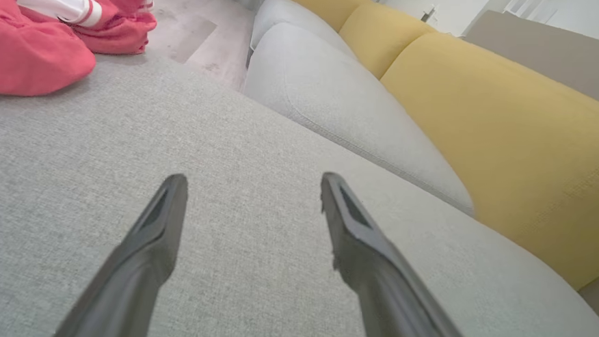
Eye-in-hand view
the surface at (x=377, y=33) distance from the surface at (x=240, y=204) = 198.7 cm
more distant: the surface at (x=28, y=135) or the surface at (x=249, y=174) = the surface at (x=249, y=174)
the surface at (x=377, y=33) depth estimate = 199.7 cm
